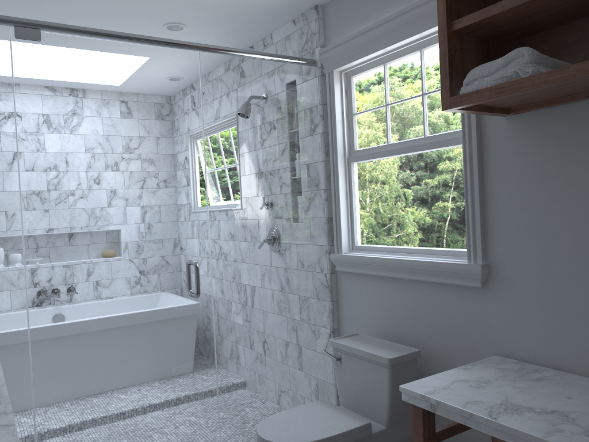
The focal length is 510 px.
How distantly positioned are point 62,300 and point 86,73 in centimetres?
311

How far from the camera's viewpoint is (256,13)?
9.79 feet

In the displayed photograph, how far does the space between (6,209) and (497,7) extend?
5864 mm

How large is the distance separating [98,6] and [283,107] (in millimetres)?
4002

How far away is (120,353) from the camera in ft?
16.7

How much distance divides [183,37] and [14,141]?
4.02 metres

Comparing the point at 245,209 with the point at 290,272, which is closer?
the point at 290,272

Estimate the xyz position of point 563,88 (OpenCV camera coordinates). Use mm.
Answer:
(846, -417, 1605)

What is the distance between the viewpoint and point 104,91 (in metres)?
7.07

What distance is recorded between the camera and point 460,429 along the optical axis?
6.05 ft

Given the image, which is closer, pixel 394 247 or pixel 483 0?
pixel 483 0

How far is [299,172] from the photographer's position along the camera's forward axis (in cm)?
625

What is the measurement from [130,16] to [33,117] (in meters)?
4.29

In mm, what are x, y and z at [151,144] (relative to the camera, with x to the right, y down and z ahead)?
(-1981, -1056, 7070)

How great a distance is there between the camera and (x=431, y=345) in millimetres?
2364

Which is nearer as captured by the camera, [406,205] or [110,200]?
[110,200]

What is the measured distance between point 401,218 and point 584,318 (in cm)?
1276

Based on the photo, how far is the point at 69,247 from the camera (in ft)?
19.9

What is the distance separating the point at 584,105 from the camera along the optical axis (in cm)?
173

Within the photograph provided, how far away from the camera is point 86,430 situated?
4.41m

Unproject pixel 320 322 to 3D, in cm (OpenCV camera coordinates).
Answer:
(28, 108, 545)

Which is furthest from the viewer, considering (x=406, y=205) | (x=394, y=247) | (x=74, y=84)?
(x=406, y=205)

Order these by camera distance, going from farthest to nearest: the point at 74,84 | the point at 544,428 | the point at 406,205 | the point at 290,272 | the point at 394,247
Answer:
the point at 406,205 > the point at 74,84 > the point at 290,272 > the point at 394,247 > the point at 544,428
